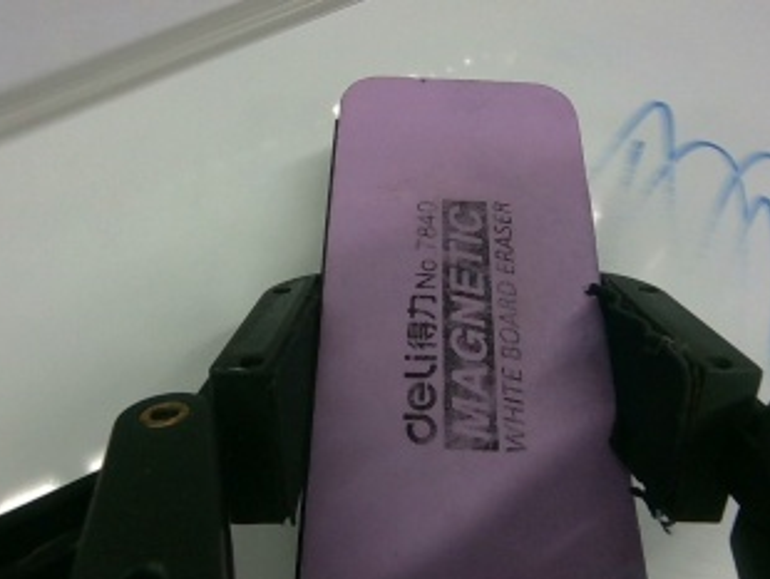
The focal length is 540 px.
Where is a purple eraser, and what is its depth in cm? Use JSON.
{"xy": [468, 498], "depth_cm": 7.6}
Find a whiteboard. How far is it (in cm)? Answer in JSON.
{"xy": [88, 244], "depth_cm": 13.3}
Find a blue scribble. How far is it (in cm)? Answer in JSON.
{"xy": [756, 205], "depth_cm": 13.8}
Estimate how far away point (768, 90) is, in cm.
15.5
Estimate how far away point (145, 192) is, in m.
0.140
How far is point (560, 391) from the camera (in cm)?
8.2
